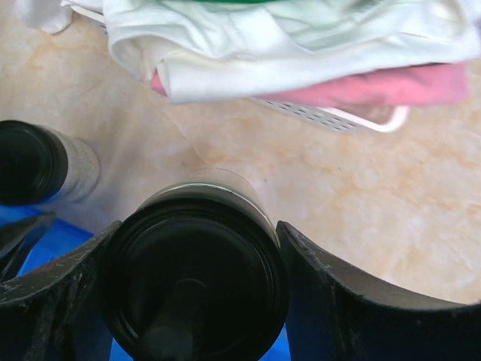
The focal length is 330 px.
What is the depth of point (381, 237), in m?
0.354
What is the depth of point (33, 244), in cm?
21.9
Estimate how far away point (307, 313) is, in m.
0.098
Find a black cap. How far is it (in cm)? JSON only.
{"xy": [15, 158], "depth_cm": 22.3}
